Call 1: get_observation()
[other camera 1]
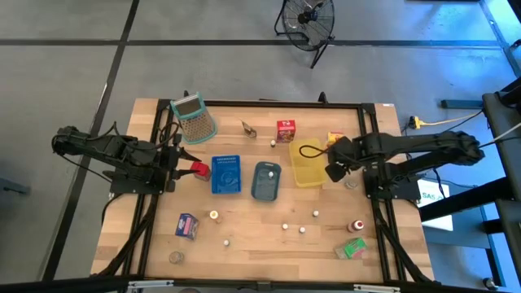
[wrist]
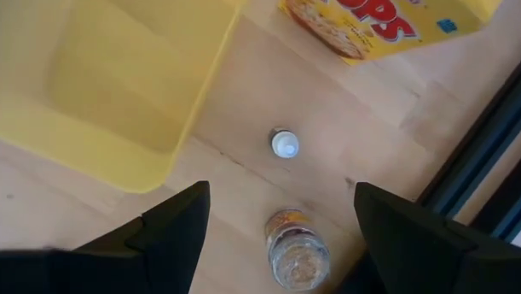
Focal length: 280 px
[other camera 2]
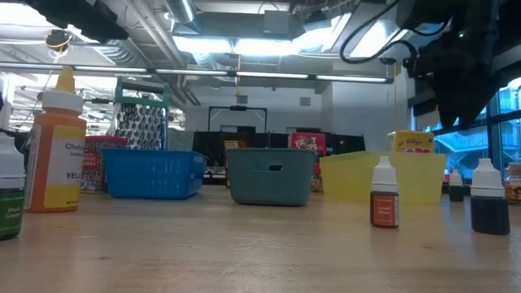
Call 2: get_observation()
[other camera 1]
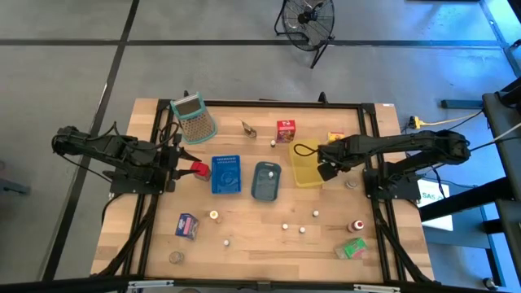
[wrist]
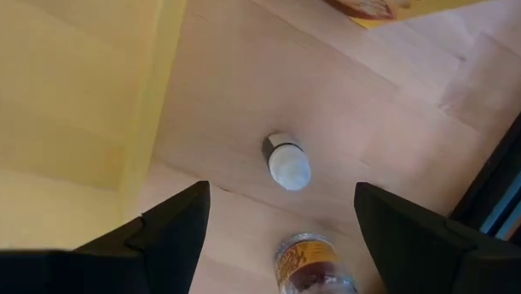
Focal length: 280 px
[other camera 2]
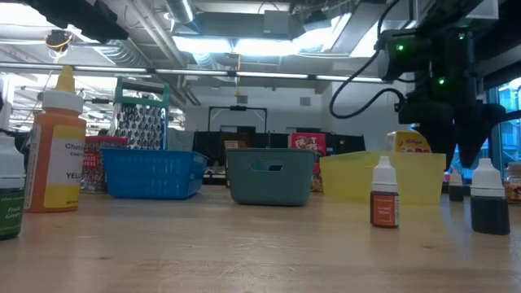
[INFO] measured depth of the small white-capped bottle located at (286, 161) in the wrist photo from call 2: 11.7 cm
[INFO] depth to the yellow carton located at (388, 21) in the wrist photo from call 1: 13.2 cm
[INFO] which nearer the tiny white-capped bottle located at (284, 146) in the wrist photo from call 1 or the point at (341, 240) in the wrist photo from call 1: The tiny white-capped bottle located at (284, 146) in the wrist photo from call 1
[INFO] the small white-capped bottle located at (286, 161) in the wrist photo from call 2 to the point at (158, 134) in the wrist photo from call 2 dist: 7.2 cm
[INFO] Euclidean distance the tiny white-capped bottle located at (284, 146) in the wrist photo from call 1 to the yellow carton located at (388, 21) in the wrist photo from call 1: 8.8 cm
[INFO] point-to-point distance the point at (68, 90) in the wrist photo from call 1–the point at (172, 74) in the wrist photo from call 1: 7.7 cm
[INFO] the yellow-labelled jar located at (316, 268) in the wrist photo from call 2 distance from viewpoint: 14.4 cm
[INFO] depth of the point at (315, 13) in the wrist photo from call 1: 17.2 cm
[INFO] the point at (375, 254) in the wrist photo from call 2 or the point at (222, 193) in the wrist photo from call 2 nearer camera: The point at (375, 254) in the wrist photo from call 2
